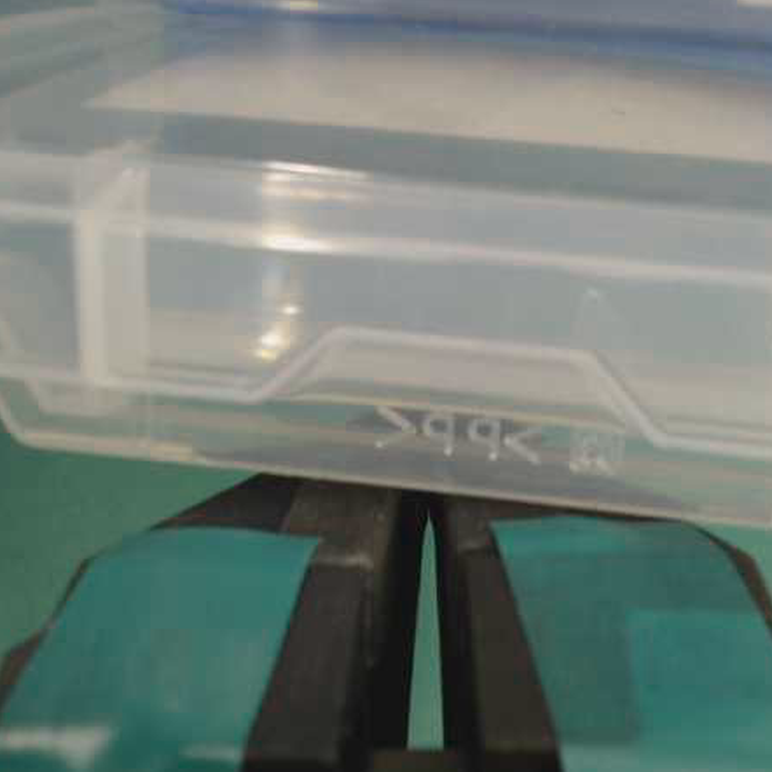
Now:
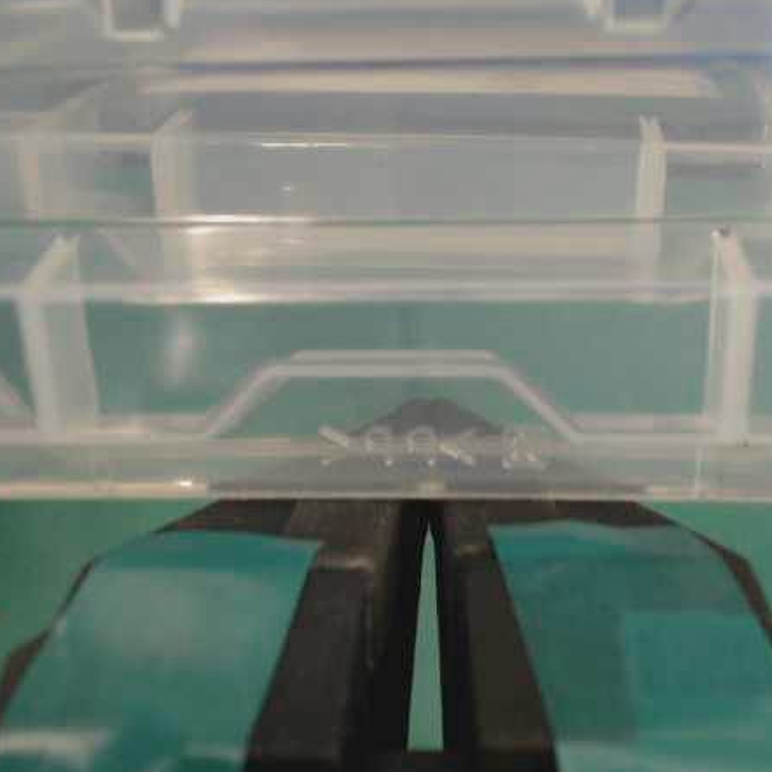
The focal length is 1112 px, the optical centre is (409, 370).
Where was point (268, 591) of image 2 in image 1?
moved
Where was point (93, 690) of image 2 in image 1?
on the gripper
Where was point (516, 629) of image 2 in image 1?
on the gripper
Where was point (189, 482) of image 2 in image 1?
moved
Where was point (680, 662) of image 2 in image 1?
on the gripper
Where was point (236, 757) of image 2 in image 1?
on the gripper
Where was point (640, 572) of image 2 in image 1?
on the gripper
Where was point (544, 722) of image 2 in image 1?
on the gripper
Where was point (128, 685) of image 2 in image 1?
on the gripper
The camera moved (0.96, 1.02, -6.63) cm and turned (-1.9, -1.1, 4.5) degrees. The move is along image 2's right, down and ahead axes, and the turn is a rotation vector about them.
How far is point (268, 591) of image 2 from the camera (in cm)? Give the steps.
In image 1: it moved, so can't triangulate
Depth by eye: about 8.2 cm
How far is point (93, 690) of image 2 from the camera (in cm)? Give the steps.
In image 1: it moves with the camera, so can't triangulate
Depth by eye: about 7.1 cm
